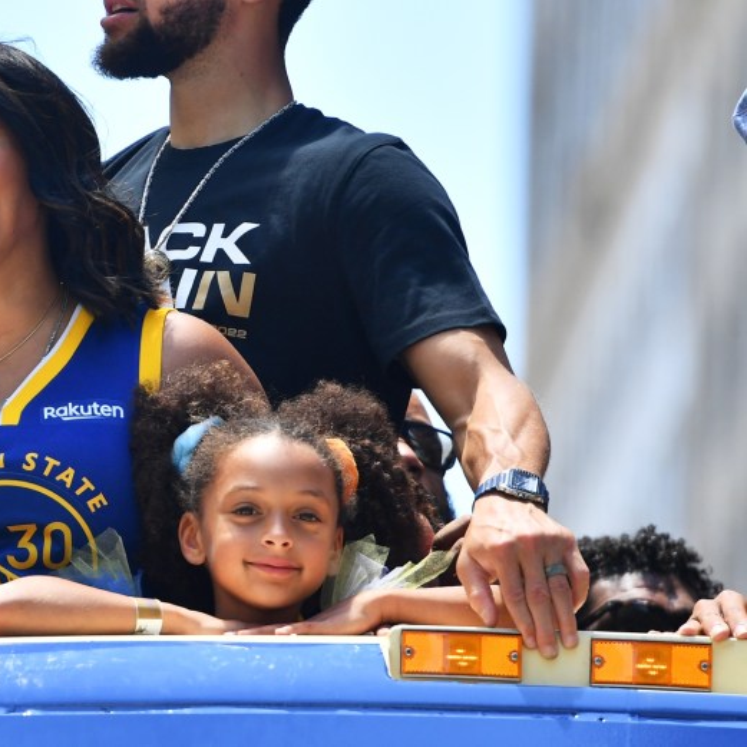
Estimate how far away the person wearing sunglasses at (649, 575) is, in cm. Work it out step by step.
Opposite edges: (576, 614), (740, 623)
Physical span ≈ 38.9 cm
Span in the image = √((740 - 576)² + (623 - 614)²) = 164 px
Focal length ≈ 6150 px
Distance = focal length · physical span / span in the image = 6150 · 38.9 / 164 = 1458.8 cm
